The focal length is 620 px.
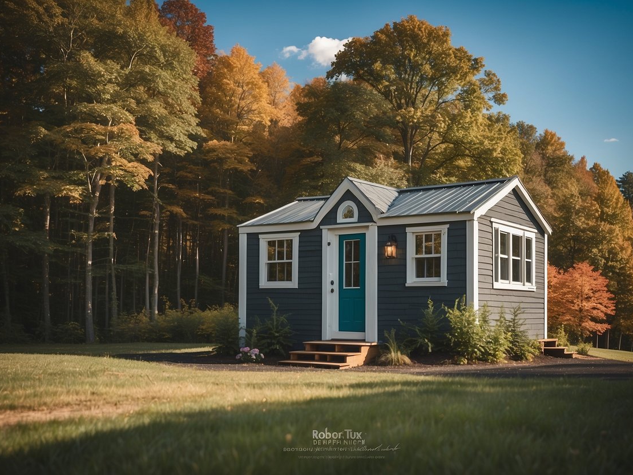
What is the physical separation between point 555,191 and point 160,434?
36.5m

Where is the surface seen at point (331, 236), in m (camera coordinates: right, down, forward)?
(0.38, -0.02, 15.47)

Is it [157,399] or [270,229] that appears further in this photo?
[270,229]

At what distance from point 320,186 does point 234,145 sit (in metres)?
4.52

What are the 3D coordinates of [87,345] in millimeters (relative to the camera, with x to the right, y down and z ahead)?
(-8155, 3832, 21993)

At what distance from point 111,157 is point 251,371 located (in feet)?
49.9

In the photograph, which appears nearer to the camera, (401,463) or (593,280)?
(401,463)

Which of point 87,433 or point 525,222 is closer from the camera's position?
point 87,433

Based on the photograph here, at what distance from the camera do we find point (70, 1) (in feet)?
77.2

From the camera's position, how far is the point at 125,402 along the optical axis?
6.14 m

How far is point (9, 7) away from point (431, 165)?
19.4 m

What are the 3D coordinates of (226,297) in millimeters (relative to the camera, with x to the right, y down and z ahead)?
(-4750, 3159, 32832)

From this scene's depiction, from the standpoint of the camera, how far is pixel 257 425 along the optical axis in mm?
4728

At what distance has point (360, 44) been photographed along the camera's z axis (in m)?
30.3

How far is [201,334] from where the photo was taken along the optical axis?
2351 cm

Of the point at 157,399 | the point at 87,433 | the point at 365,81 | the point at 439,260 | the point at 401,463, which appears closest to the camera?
the point at 401,463

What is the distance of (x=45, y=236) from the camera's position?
23.0 meters

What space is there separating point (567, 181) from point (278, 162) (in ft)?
60.6

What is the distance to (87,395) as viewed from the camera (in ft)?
21.7

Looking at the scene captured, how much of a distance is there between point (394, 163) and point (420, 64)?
196 inches

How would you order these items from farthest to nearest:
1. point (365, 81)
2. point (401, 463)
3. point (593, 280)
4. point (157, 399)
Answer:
point (365, 81) → point (593, 280) → point (157, 399) → point (401, 463)

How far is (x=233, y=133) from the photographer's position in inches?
1173

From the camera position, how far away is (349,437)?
4.44 metres
